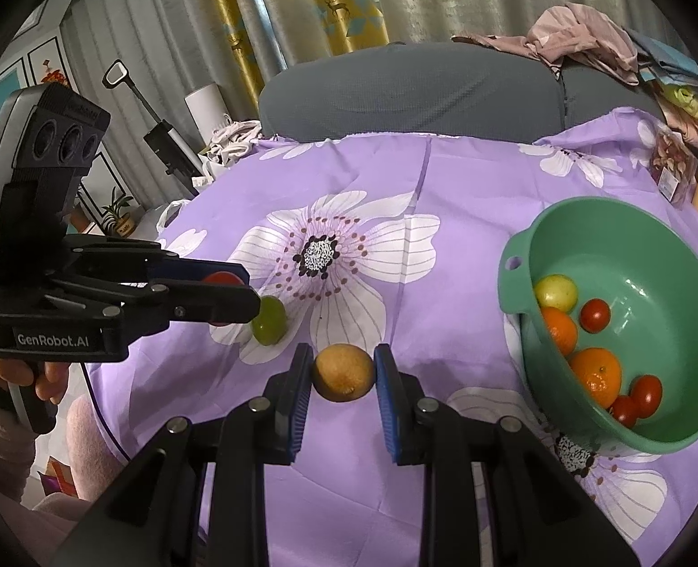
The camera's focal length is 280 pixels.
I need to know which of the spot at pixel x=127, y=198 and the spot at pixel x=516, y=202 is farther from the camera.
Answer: The spot at pixel x=127, y=198 is farther.
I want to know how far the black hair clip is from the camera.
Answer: I can't tell, because I don't see any black hair clip.
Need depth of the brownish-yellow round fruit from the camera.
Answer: The brownish-yellow round fruit sits about 4.0 inches away.
